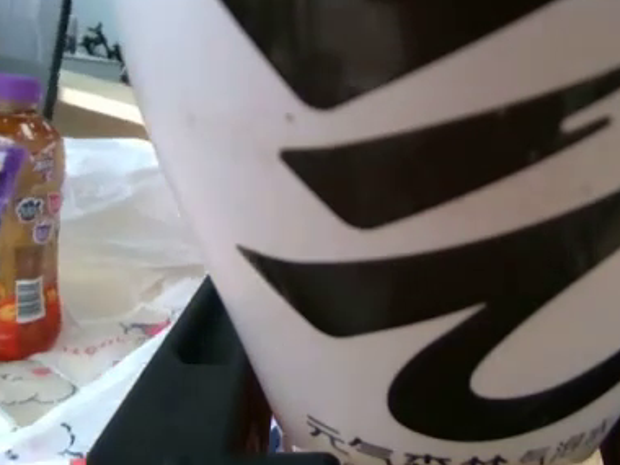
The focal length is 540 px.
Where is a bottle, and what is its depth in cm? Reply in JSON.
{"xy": [12, 144], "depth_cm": 37.9}
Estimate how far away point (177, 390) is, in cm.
7.7
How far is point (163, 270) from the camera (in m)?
0.577
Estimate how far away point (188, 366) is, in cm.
8.1
